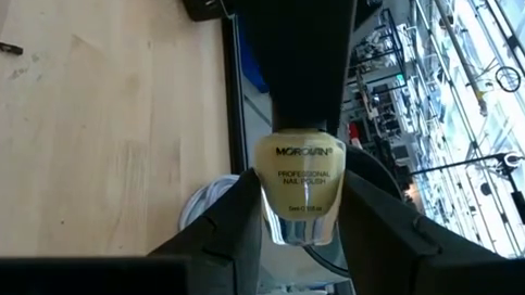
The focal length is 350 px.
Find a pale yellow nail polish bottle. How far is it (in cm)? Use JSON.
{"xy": [300, 183], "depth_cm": 9.6}
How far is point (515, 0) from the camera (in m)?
3.506
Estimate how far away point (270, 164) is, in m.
0.098
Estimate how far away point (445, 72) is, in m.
4.055
